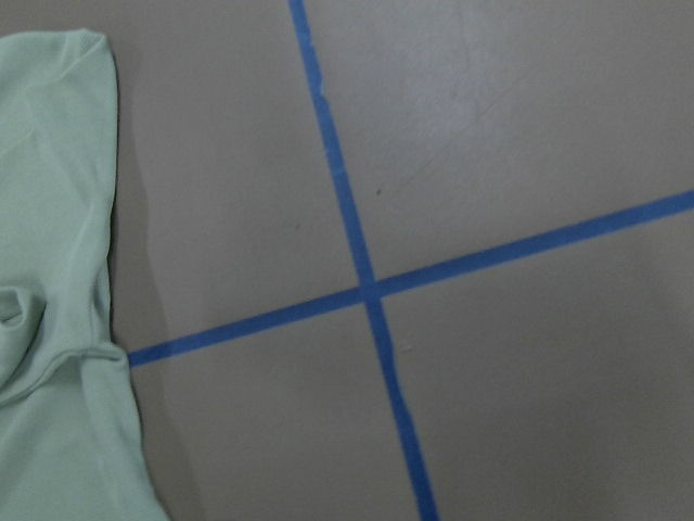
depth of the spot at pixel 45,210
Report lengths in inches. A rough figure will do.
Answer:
14in
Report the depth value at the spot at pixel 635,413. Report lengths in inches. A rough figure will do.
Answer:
10in
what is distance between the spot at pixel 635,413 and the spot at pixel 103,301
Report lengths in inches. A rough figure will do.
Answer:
12in
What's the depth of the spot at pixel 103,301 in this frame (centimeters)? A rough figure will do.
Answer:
32cm
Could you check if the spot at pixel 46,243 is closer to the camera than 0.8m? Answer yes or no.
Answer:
yes
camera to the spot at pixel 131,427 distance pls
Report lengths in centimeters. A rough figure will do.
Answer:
30cm
